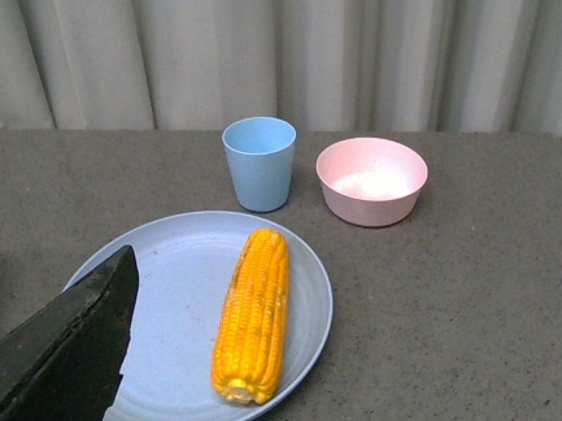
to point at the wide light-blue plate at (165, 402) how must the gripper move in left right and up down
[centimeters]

left by 10.3 cm and down by 27.5 cm

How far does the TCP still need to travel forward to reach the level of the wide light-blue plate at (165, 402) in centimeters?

14.9 cm

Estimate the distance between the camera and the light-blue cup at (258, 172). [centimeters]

52.6 cm

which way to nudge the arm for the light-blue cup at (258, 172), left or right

left

